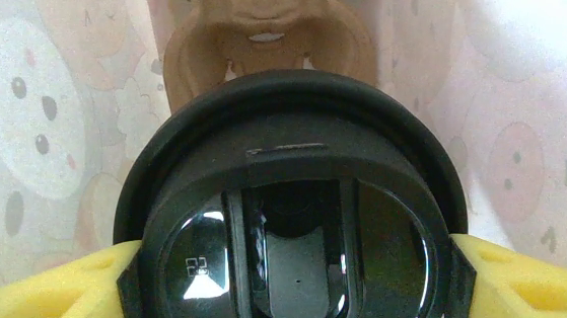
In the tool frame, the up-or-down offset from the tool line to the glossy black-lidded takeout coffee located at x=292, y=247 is 0.4 inches up.
